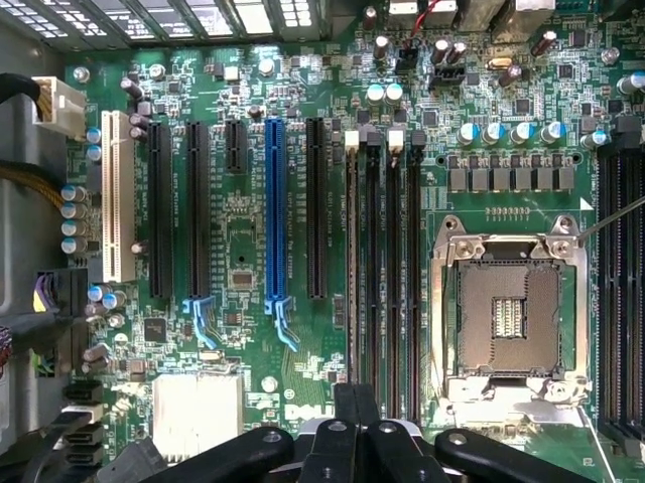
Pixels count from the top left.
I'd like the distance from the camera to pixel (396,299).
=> 20.1 centimetres
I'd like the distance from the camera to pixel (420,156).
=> 18.9 centimetres
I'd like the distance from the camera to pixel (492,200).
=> 20.0 centimetres
